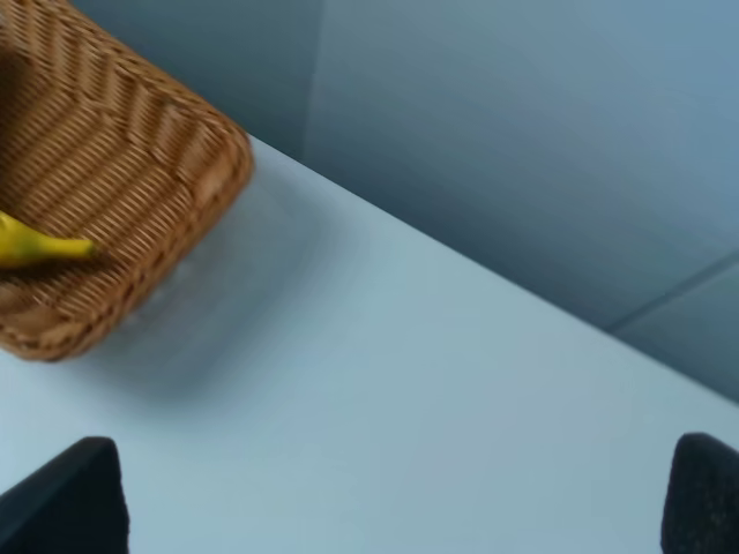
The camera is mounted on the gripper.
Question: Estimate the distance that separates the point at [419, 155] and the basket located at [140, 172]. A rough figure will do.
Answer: Around 23 cm.

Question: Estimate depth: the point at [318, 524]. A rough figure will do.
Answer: Around 47 cm.

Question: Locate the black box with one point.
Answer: There isn't a black box in this view.

